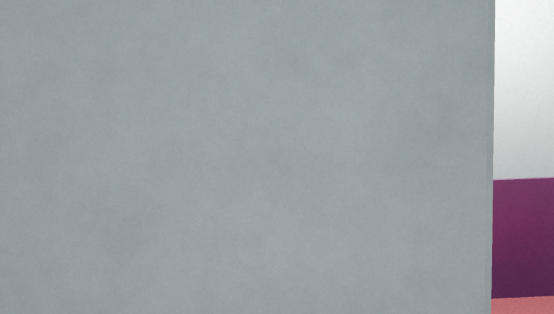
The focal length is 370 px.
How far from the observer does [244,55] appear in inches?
8.91

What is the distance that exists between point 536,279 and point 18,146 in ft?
4.191

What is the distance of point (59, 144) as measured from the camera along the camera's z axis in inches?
9.25

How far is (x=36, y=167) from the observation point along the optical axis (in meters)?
0.237

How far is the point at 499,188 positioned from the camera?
1044mm

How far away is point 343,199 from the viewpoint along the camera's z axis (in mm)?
231

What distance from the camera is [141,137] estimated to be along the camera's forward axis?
0.233m

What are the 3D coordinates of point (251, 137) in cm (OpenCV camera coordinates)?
(-1.6, -1.2, 23.0)

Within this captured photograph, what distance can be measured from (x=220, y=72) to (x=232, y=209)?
8.4 centimetres

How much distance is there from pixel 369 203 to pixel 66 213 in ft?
0.627

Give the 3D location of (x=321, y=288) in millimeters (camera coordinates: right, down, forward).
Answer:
(28, 83, 236)

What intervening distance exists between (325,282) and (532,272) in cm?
111.1

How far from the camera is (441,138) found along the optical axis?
0.741 ft

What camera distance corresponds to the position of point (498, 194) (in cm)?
104.5

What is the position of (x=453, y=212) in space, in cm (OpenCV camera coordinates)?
(10.8, 3.4, 22.9)

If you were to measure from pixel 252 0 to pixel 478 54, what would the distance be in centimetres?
13.7

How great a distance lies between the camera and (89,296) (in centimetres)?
24.3

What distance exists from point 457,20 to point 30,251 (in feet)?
0.986
